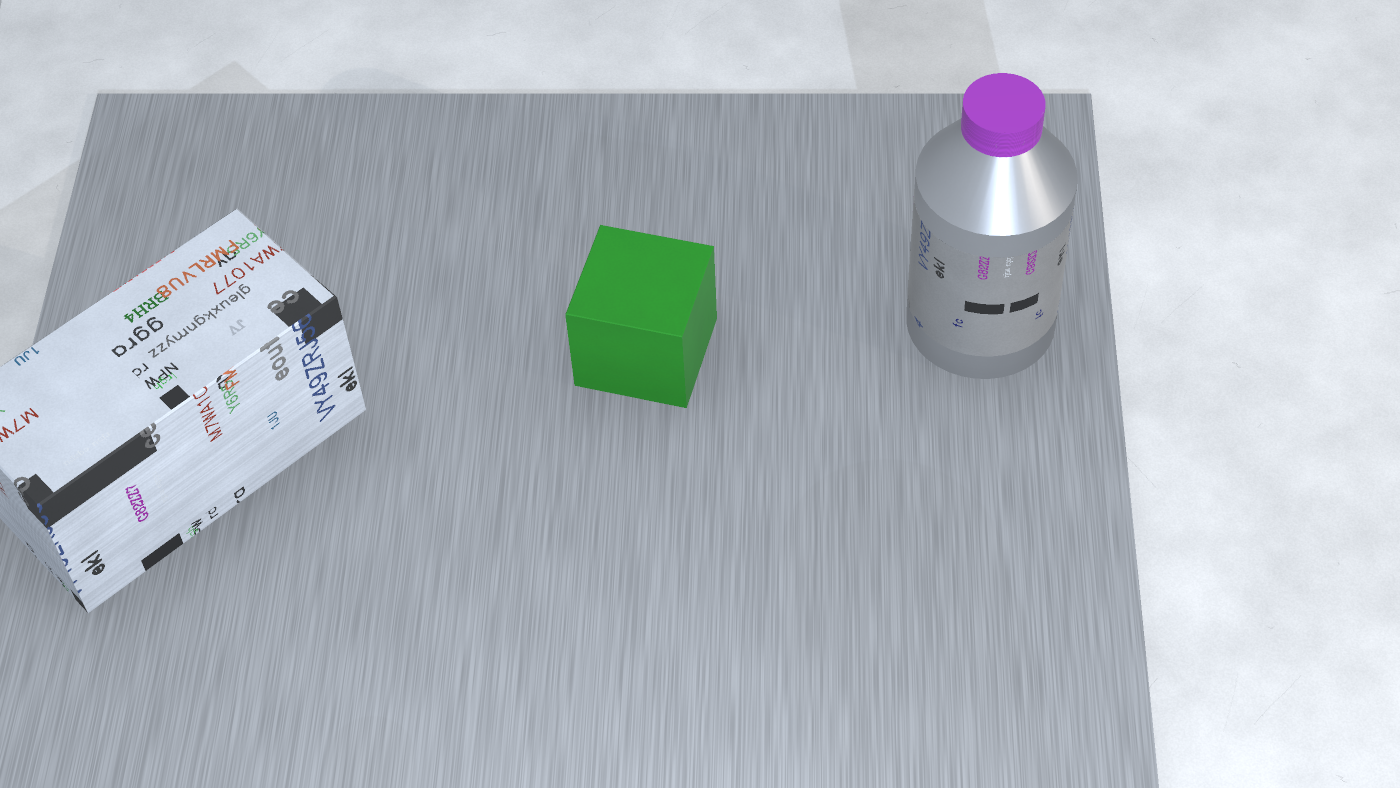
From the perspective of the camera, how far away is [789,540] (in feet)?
2.84

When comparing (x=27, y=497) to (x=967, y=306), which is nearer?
(x=27, y=497)

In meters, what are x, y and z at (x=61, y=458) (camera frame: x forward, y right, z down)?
(0.809, -0.228, 0.023)

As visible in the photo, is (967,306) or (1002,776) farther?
(967,306)

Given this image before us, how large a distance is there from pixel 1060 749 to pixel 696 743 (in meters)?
0.13

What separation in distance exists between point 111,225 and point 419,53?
16.1 centimetres

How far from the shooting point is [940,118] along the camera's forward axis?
0.99m

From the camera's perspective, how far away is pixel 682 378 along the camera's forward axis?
889mm

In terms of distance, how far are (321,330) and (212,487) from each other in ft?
0.24

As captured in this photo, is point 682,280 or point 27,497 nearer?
point 27,497

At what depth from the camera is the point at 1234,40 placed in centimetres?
102.0

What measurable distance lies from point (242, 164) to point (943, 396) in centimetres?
32.6

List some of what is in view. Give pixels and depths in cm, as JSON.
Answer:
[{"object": "cube", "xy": [642, 315], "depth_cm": 87.4}, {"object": "bottle", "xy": [990, 233], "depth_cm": 83.7}]

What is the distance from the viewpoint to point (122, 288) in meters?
0.85

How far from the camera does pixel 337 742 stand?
0.82 meters

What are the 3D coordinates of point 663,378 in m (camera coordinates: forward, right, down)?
(0.892, -0.014, -0.006)

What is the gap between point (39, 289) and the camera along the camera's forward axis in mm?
956

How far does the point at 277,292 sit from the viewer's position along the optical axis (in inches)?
33.54
